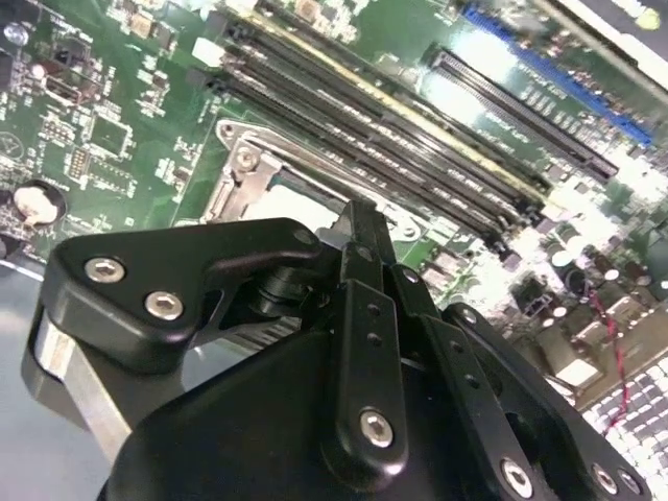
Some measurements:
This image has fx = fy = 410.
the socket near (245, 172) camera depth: 182 mm.
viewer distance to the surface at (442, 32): 154 mm.
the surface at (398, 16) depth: 152 mm.
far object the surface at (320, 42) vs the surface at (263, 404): The surface at (320, 42).
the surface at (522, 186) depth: 178 mm.
